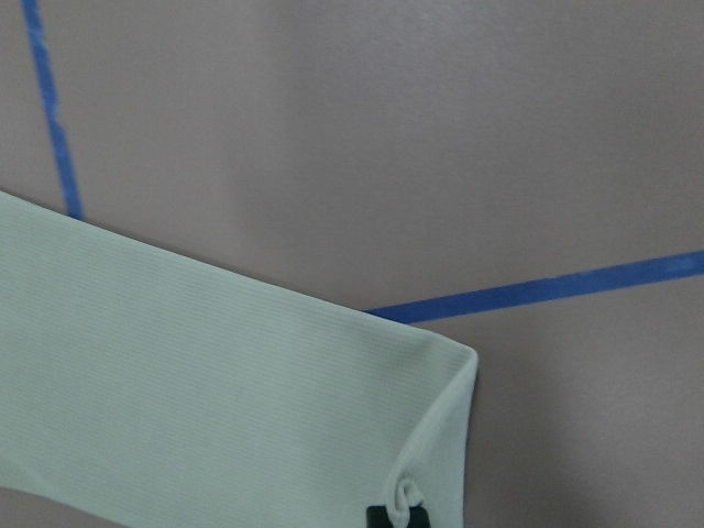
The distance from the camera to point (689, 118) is 209 mm.
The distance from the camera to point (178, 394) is 269 mm.
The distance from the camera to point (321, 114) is 241 mm.
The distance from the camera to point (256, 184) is 251 mm.
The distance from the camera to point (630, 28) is 211 mm.
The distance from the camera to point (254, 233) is 254 mm.
